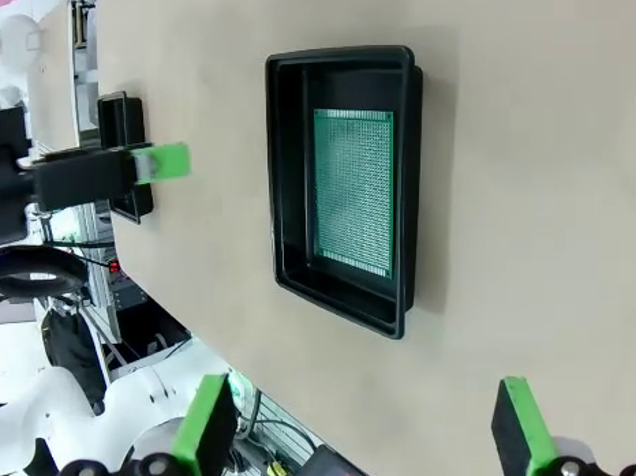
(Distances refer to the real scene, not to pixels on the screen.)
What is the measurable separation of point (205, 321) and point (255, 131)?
303mm

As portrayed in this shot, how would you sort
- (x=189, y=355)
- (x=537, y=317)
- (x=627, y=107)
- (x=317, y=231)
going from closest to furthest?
(x=627, y=107) < (x=537, y=317) < (x=317, y=231) < (x=189, y=355)

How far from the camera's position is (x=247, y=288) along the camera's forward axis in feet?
1.717

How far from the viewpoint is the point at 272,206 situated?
0.390 meters

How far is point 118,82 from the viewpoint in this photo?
0.706 meters

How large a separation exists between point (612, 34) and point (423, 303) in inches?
8.48

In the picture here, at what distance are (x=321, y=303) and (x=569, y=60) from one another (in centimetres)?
24.7

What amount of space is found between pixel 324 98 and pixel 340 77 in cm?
2.5

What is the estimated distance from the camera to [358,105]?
13.35 inches

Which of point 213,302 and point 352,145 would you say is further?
point 213,302

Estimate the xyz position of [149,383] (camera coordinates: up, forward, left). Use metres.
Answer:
(-0.264, 0.831, 0.312)

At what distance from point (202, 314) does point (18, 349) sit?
274.8 cm

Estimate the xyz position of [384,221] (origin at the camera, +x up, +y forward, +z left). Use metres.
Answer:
(0.012, 0.348, -0.047)

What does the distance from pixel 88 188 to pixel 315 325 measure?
0.248 m

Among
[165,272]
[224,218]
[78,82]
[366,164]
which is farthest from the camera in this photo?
[78,82]

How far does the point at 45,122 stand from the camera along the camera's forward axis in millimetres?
1922

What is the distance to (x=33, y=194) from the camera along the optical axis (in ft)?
0.909

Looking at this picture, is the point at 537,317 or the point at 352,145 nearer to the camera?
the point at 537,317

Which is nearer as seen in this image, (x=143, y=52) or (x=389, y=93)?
(x=389, y=93)

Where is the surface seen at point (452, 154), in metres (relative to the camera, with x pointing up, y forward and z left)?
(0.052, 0.289, -0.082)

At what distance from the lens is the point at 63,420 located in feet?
2.347

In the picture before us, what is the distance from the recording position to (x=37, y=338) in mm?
2768

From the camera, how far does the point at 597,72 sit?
20.7 centimetres
